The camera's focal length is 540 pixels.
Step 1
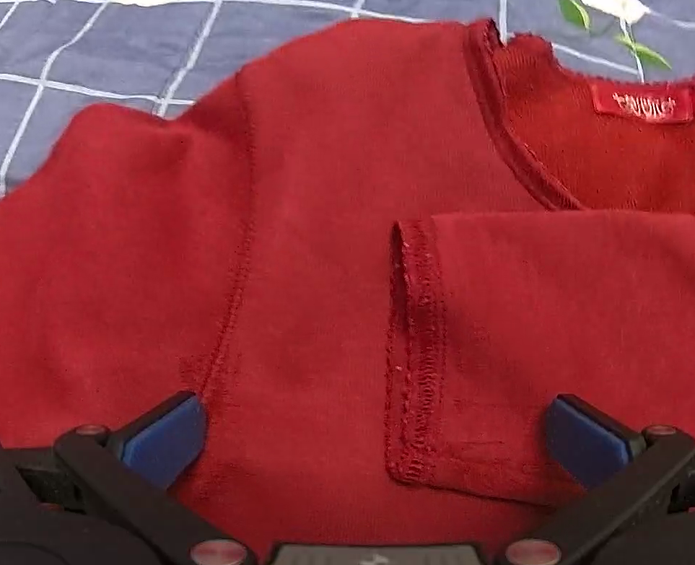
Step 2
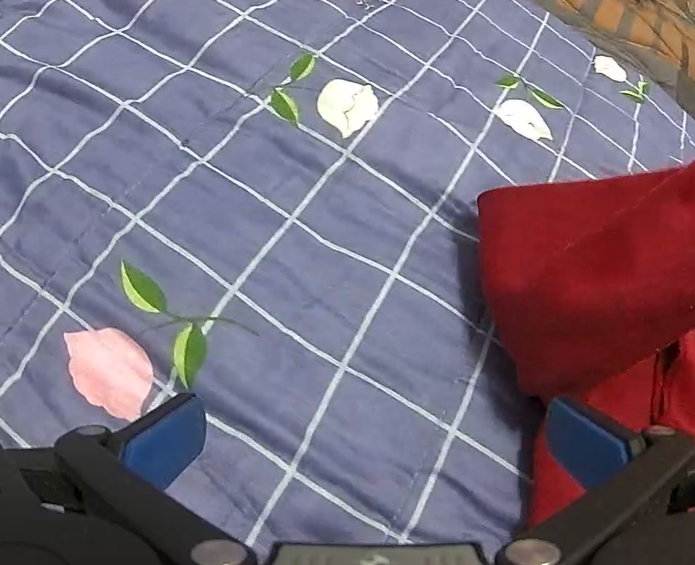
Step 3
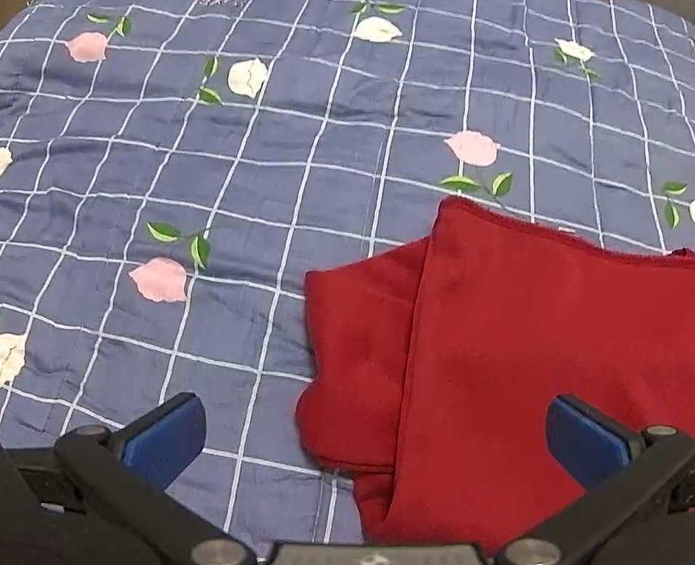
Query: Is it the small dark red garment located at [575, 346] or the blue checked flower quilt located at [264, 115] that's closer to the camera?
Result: small dark red garment
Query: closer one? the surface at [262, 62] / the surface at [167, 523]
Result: surface at [167, 523]
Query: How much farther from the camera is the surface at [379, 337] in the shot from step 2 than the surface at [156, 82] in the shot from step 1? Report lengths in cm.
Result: 7.5
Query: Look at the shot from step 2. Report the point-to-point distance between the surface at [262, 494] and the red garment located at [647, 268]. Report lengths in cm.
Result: 21.2
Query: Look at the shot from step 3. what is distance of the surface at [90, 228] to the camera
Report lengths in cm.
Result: 44.0
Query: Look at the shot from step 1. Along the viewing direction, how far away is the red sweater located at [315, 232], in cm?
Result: 16.7
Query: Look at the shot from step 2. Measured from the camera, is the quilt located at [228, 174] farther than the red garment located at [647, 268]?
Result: yes
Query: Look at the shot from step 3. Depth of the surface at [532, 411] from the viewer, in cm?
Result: 34.1
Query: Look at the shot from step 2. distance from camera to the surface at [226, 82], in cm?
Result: 35.0
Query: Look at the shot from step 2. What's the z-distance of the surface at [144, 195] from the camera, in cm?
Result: 28.9
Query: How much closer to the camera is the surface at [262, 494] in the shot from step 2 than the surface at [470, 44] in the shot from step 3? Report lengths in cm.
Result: 32.4
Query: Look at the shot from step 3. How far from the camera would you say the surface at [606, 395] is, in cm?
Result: 34.2
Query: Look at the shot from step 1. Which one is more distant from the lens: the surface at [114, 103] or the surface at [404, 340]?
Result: surface at [114, 103]
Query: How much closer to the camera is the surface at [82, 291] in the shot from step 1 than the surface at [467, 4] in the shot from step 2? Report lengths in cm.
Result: 32.7
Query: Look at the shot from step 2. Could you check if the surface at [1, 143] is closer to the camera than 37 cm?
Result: yes
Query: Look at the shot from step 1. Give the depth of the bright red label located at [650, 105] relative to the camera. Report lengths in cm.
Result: 18.9
